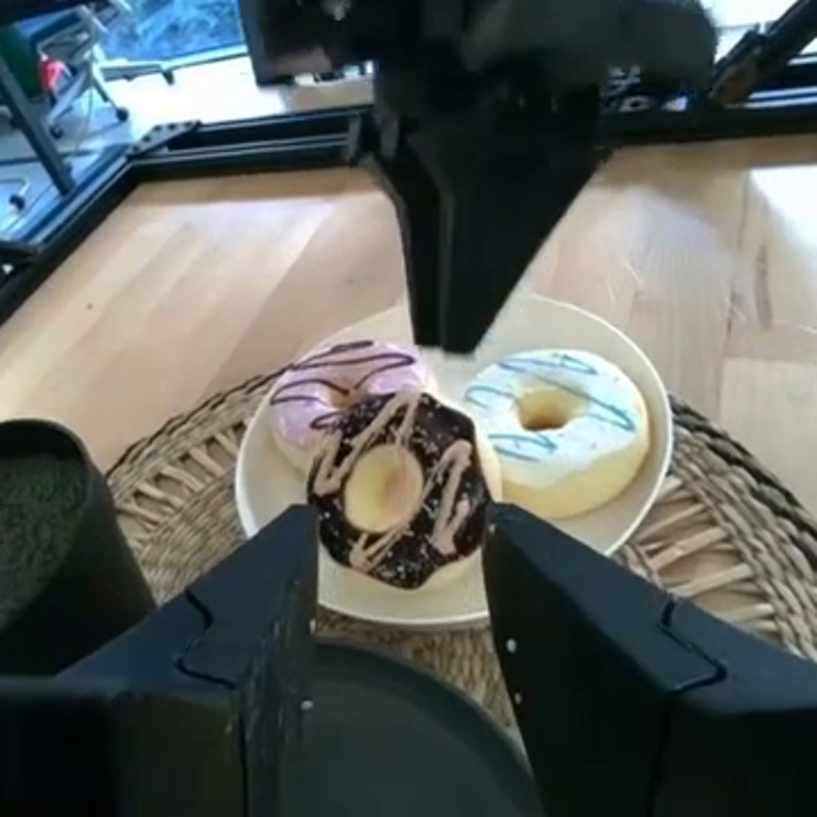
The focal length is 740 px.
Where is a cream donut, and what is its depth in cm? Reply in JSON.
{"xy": [557, 407], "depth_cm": 31.5}
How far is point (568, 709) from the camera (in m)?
0.079
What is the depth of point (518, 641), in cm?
9.3
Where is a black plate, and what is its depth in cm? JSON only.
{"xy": [411, 756], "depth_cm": 24.9}
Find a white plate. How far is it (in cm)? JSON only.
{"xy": [543, 325], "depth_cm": 36.9}
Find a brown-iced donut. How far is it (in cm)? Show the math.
Position in the image: (400, 477)
Opposite edges: (366, 576), (441, 403)
Apparent span = √((441 - 366)² + (576 - 403)²) = 189 px
Real span ≈ 7.3 cm
Distance from the camera = focal length · real span / apparent span = 740 · 7.3 / 189 = 28.6 cm
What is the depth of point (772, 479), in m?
0.293
